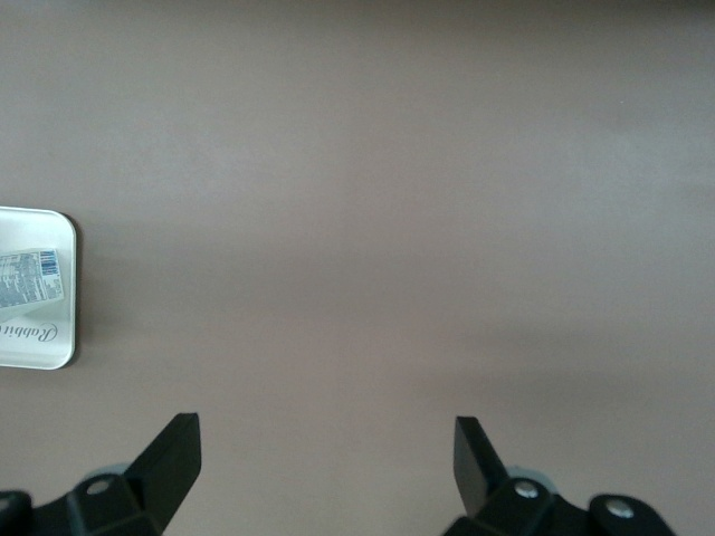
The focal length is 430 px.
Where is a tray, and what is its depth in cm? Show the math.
Location: (35, 334)
Edges: (39, 210), (39, 369)
Apparent span = 369 - 210 = 159 px
Real span ~ 22.0 cm
Depth = focal length * real span / apparent span = 430 * 22.0 / 159 = 59.5 cm
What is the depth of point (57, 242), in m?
0.576
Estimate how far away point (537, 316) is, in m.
0.590
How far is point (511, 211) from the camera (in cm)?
57.6
